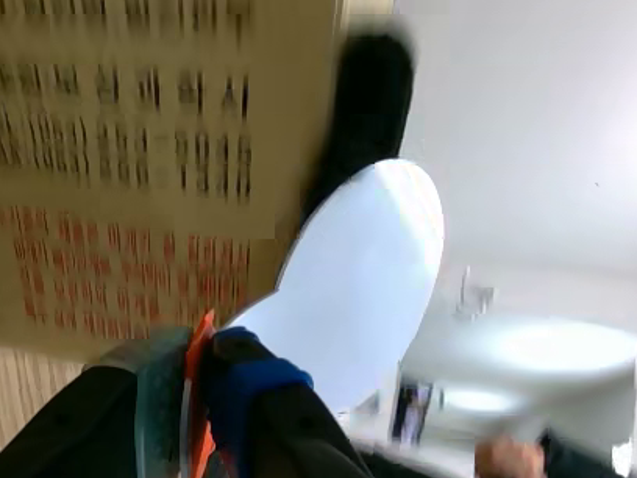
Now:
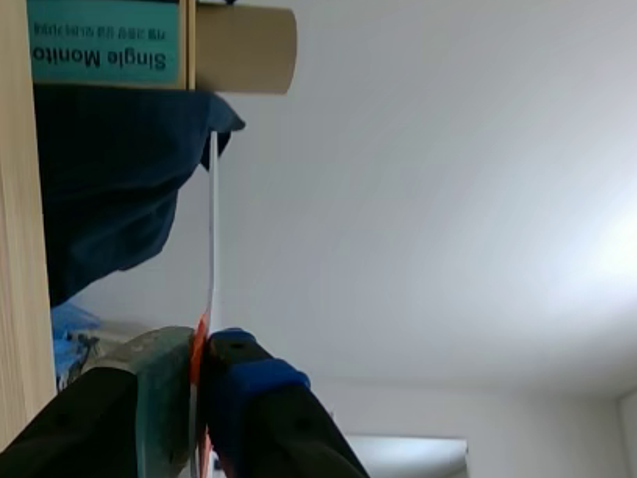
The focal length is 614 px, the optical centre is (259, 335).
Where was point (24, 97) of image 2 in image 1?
out of view
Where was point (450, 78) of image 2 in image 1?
out of view
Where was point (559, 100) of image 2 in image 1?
out of view
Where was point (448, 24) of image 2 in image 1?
out of view
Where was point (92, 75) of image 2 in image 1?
out of view
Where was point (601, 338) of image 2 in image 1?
out of view
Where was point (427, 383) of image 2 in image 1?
[609, 269]
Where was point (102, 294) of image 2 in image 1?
hidden
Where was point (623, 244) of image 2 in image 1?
out of view
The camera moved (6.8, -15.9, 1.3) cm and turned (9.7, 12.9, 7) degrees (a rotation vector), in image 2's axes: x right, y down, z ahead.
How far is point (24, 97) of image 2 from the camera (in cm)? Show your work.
Same point in image 1: out of view, so can't triangulate
Estimated depth: about 44.1 cm
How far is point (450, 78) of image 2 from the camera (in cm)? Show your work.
Same point in image 1: out of view, so can't triangulate
Estimated depth: about 110.0 cm
